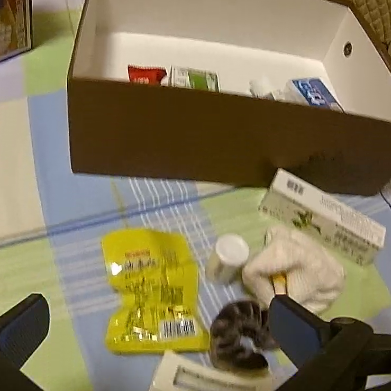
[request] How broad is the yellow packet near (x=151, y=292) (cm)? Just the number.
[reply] 6.8
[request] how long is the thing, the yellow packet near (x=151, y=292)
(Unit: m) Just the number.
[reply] 0.101
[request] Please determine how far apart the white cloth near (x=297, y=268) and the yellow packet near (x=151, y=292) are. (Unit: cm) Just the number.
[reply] 11.5
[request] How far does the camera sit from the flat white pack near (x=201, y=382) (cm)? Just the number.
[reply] 25.7
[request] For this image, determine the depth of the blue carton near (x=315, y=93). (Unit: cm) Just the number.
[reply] 44.3
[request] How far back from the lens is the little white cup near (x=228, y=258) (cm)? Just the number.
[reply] 29.5
